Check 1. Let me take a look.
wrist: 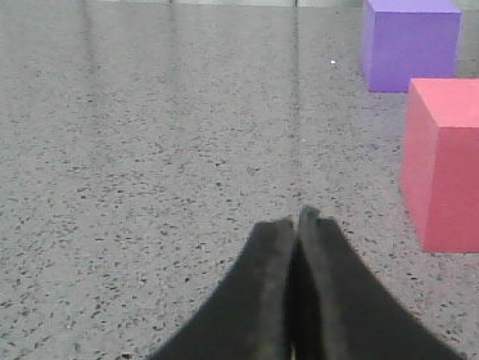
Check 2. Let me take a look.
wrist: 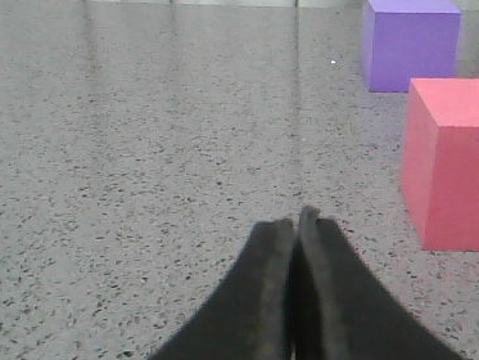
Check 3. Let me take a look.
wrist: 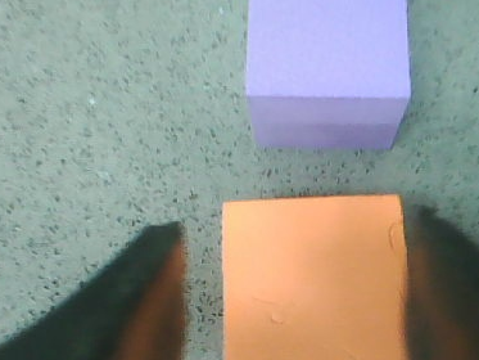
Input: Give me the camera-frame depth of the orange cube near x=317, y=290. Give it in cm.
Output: 21.2cm
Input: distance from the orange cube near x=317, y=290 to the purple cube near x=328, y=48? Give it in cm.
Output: 8.8cm
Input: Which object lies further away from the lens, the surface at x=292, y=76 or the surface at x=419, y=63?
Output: The surface at x=419, y=63
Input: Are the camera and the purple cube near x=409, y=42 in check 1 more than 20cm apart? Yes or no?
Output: Yes
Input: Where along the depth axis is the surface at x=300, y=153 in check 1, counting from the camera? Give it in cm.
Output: 36.5cm
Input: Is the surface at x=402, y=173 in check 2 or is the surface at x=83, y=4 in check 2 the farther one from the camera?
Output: The surface at x=83, y=4 in check 2
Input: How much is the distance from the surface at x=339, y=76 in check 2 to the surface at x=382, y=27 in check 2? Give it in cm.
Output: 6.4cm
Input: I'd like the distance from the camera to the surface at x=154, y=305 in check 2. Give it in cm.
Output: 25.3cm
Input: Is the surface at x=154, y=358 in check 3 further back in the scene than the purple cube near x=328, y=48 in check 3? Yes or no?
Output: No
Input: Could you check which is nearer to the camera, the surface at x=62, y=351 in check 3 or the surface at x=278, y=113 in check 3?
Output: The surface at x=62, y=351 in check 3
